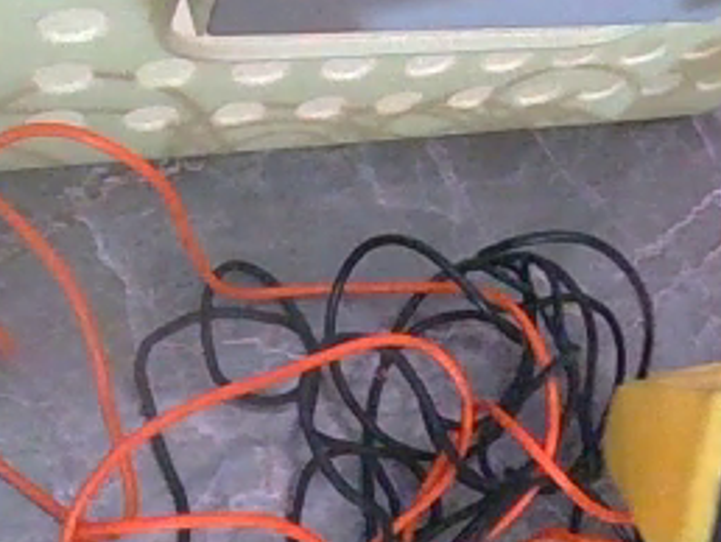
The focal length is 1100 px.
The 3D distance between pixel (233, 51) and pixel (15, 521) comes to 8 cm.
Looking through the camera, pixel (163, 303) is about 20 cm away.
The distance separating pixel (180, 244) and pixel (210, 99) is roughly 3 cm.
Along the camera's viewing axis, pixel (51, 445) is 18 cm out.
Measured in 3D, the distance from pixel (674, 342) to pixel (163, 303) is 11 cm.
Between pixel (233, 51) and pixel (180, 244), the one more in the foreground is pixel (233, 51).
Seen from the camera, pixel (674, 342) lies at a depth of 23 cm.
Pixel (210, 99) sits 18 cm from the camera.
